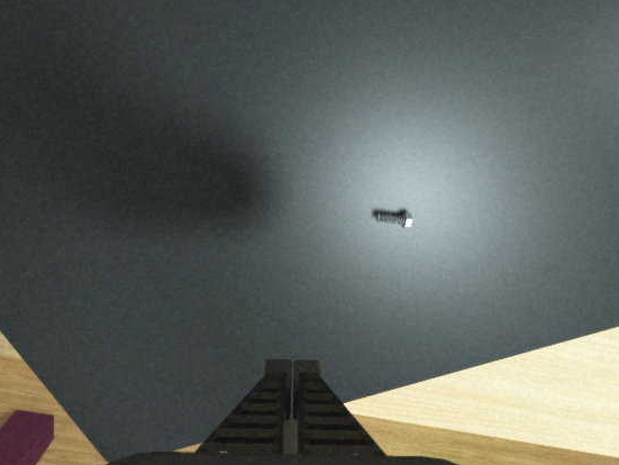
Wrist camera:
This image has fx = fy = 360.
Camera distance of the bolt at pixel column 396, row 219?

Around 23.5 cm

hey which is further back, pixel column 526, row 187 or pixel column 106, row 92

Pixel column 526, row 187

Report the depth value at pixel column 467, row 76.

Around 21.1 cm

Of pixel column 233, row 135 and pixel column 569, row 461, which has the smaller depth?

Pixel column 233, row 135

Which is closest to the camera between pixel column 408, row 440 and pixel column 185, row 192?

Pixel column 185, row 192

